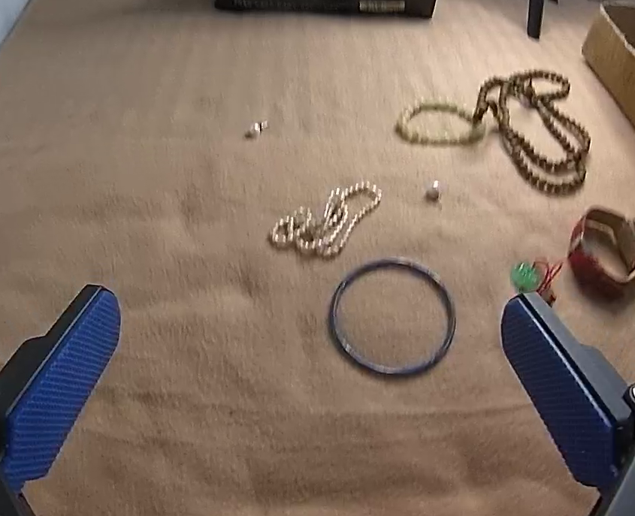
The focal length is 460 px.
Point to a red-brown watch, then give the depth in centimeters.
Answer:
(609, 253), 27.2 centimeters

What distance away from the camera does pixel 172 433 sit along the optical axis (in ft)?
0.719

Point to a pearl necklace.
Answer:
(328, 221)

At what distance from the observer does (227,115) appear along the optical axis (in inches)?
13.07

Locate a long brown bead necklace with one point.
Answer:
[544, 135]

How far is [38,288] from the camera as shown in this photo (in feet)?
0.827

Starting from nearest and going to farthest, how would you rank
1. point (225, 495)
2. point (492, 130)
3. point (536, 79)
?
point (225, 495) < point (492, 130) < point (536, 79)

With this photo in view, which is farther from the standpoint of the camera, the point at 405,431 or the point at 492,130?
the point at 492,130

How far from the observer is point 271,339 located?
0.248 meters

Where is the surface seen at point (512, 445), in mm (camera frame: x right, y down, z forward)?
(101, 104, 216)

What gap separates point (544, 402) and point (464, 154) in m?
0.257

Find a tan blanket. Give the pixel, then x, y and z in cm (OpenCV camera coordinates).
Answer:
[168,477], at (-7.2, 11.4, 20.7)

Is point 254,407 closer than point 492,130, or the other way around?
point 254,407

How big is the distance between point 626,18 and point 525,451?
422 millimetres

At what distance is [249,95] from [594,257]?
0.930 ft

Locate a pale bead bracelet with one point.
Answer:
(440, 125)

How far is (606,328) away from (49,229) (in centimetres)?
36.2

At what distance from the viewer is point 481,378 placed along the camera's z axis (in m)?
0.235

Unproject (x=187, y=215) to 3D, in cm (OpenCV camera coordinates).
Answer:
(-8.2, -2.5, 28.5)

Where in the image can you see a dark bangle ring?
(391, 317)

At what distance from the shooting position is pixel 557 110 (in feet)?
1.110

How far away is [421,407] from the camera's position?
0.229 metres

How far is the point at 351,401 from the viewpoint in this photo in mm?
231
